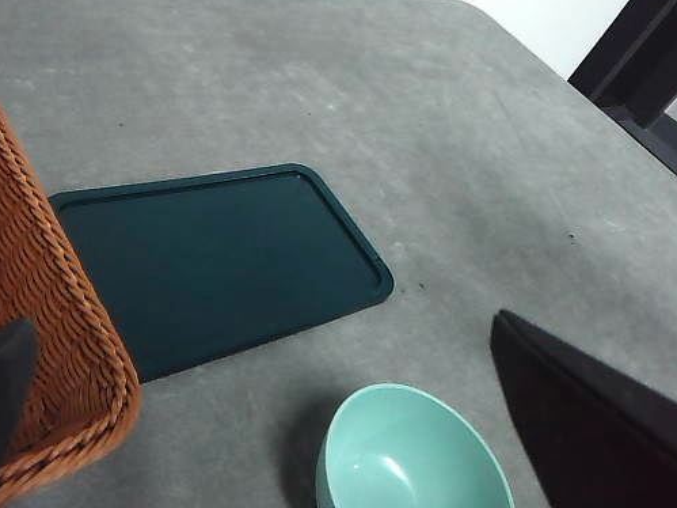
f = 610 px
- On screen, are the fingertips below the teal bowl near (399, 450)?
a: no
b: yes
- a
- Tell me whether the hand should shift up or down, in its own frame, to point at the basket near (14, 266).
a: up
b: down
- b
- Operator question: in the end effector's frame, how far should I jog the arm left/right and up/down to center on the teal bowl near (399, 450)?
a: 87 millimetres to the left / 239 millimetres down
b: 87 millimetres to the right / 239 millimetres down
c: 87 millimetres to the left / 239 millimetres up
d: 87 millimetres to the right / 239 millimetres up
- b
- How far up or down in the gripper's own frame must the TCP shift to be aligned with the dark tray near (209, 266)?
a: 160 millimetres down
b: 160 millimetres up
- a
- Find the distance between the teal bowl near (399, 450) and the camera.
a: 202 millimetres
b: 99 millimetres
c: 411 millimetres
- c
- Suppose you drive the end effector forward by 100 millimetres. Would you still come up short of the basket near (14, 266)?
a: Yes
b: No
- a
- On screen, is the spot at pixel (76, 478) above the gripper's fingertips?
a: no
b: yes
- a
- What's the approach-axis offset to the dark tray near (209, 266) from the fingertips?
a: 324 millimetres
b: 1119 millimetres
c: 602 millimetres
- a
